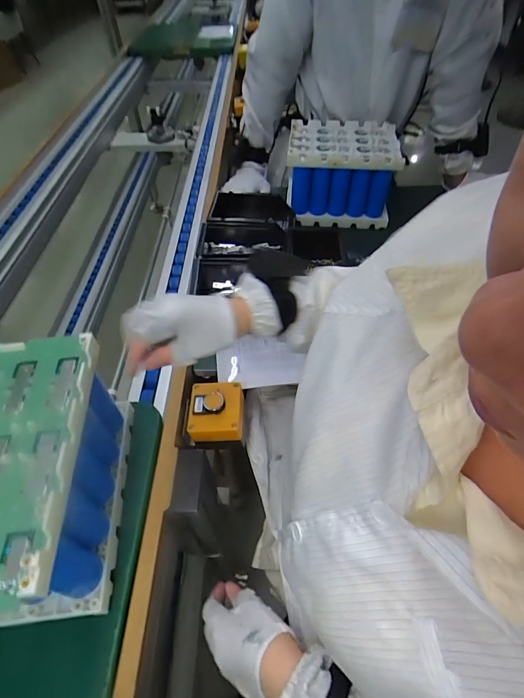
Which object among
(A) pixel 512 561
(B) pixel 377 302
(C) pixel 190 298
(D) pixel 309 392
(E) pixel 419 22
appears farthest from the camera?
(E) pixel 419 22

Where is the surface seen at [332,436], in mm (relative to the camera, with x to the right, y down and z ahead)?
(61, 75, 321)

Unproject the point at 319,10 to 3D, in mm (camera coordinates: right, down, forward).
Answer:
(103, -609, 673)

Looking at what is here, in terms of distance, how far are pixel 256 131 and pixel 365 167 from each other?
0.30 m

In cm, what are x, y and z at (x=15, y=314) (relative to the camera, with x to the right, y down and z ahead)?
(-92.3, -13.0, 140.4)

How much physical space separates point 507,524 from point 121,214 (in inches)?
60.41

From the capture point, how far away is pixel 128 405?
1.666ft

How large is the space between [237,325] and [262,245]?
15.26 inches

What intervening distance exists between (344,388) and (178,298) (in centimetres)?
19.5

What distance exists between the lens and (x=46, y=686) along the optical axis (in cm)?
37.8

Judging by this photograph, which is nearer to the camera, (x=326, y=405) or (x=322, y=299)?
(x=326, y=405)

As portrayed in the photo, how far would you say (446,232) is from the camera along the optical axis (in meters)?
0.28

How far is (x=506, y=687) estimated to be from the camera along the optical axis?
7.79 inches

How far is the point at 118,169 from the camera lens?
4.231ft

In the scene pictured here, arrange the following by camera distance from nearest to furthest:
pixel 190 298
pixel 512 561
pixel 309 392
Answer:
pixel 512 561
pixel 309 392
pixel 190 298

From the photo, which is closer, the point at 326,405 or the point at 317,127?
the point at 326,405

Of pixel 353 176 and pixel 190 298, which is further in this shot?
pixel 353 176

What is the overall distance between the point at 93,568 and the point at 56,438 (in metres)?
0.14

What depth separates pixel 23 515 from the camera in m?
0.29

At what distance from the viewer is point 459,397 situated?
0.696ft

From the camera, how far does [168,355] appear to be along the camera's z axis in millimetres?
378

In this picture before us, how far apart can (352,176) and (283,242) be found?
0.662 feet

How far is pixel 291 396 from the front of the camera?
0.68m
